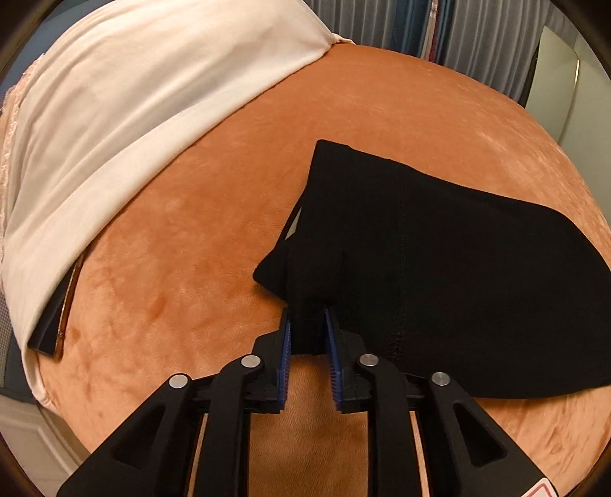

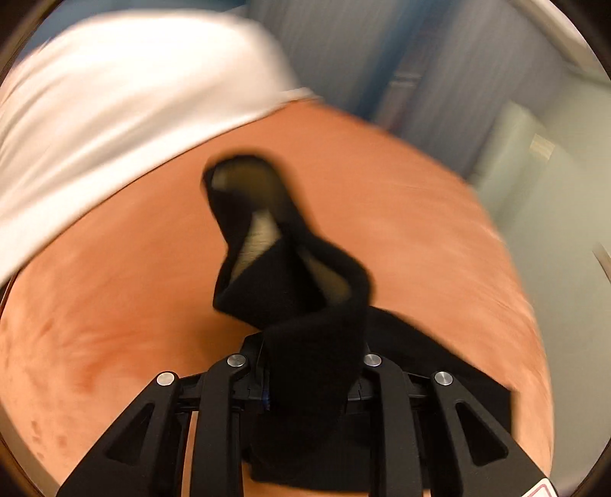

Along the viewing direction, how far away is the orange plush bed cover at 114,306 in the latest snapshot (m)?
About 0.212 metres
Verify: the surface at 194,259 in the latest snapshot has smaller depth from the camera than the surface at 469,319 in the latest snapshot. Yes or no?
Yes
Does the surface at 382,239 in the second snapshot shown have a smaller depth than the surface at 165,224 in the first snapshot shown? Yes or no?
No
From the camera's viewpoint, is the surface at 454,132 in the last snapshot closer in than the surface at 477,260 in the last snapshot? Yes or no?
No
